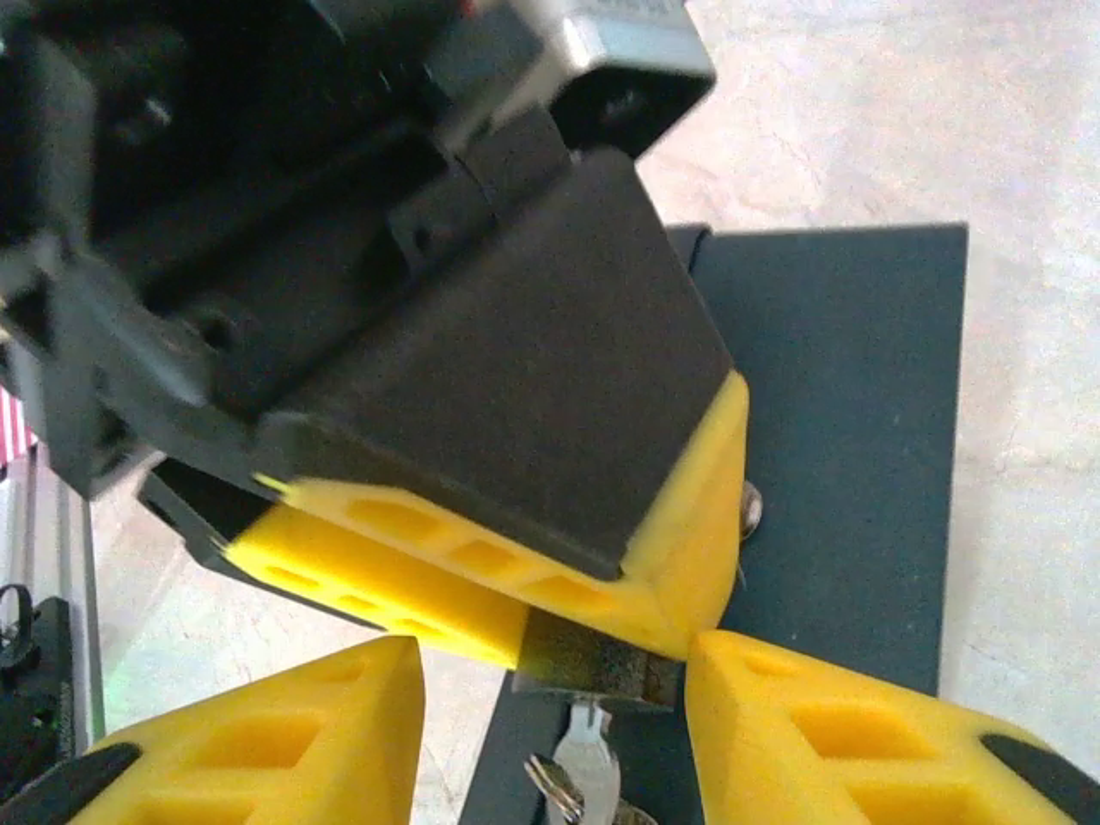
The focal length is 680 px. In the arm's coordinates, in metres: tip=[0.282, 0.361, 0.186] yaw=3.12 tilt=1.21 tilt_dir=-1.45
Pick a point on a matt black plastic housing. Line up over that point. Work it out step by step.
Matt black plastic housing: pixel (482, 344)
Where the gripper would land: (552, 669)
Error right in the picture ~ 0.011 m, ignoring height (the point only appears left of the landing spot because of the viewpoint)
Error up in the picture ~ 0.014 m
Picture right, in the arm's axes = (cos(yaw), sin(yaw)) = (cos(3.12), sin(3.12)) = (-1.000, 0.022)
Picture up, in the arm's axes = (-sin(yaw), cos(yaw)) = (-0.022, -1.000)
Move = error right * picture right + error up * picture up = 0.011 * (-1.000, 0.022) + 0.014 * (-0.022, -1.000) = (-0.011, -0.014) m
Target = tip + move = (0.282, 0.361) + (-0.011, -0.014) = (0.271, 0.347) m
Distance to move = sqrt((-0.011)**2 + (-0.014)**2) = 0.018 m
Lined up already (within 0.02 m)? 0.018 < 0.02, so yes
